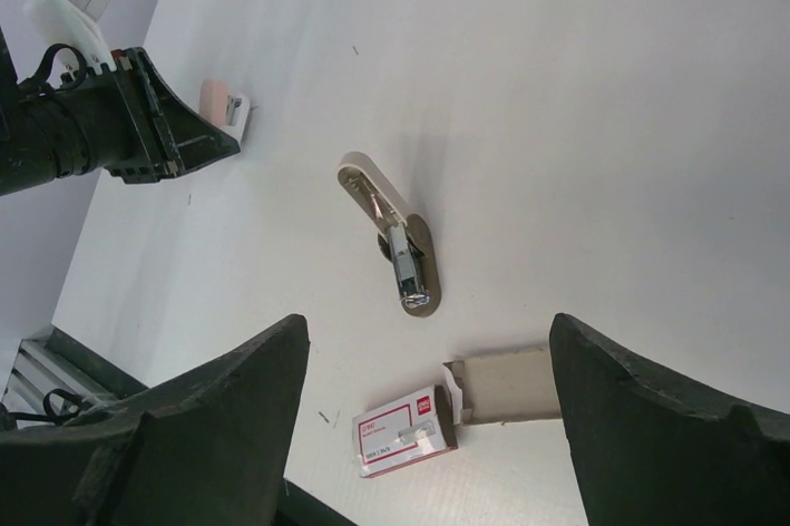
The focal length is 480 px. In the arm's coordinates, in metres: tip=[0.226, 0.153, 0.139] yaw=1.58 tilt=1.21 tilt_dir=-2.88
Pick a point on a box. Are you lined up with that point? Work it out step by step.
Box: at (401, 431)
Spot straight below the gripper: (568, 349)
Offset right in the image ≈ -0.099 m
Offset up in the image ≈ -0.045 m
Image right, in the arm's axes = (cos(yaw), sin(yaw)) = (cos(1.58), sin(1.58)) = (-0.009, 1.000)
Image up, in the arm's axes = (-sin(yaw), cos(yaw)) = (-1.000, -0.009)
Move = offset right * image right + offset up * image up = -0.099 * (-0.009, 1.000) + (-0.045) * (-1.000, -0.009) = (0.046, -0.099) m
Goal = tip + move = (0.226, 0.153) + (0.046, -0.099) = (0.272, 0.054) m
Distance to move = sqrt(0.046^2 + (-0.099)^2) = 0.109 m
Lined up (within 0.02 m)? 0.109 >= 0.02, so no
